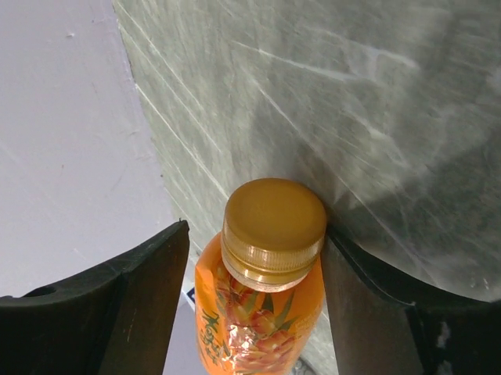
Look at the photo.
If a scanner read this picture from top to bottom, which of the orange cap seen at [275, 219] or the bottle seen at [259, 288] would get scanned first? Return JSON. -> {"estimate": "the orange cap"}
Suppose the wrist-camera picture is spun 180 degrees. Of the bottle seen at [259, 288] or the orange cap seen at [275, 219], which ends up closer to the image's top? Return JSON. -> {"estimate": "the bottle"}
